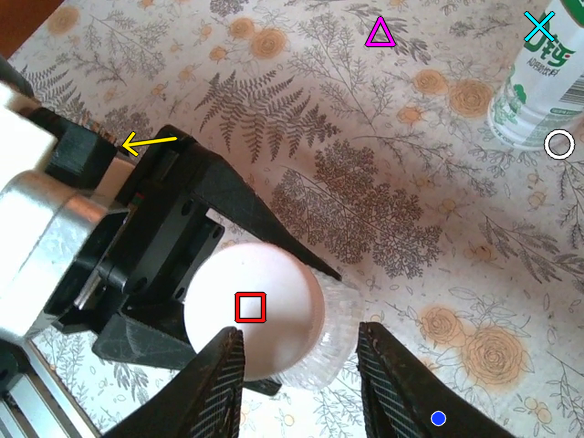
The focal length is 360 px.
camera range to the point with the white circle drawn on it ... 293 millimetres
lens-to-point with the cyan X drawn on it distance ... 214 millimetres
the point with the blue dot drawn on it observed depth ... 52 millimetres
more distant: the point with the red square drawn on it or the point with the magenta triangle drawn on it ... the point with the magenta triangle drawn on it
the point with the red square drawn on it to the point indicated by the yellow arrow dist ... 348 millimetres
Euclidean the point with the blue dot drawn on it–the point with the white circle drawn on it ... 328 millimetres
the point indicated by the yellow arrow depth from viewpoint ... 385 millimetres
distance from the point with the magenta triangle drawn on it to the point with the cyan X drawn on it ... 174 millimetres
